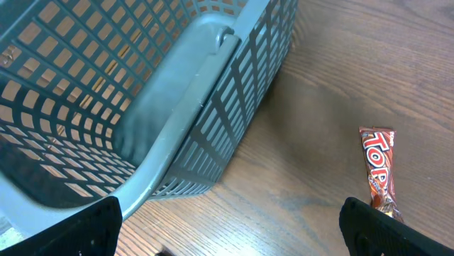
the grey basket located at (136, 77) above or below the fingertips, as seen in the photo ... above
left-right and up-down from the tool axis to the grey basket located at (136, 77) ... left by 18 centimeters; down by 3 centimeters
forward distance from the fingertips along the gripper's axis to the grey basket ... 37 centimeters
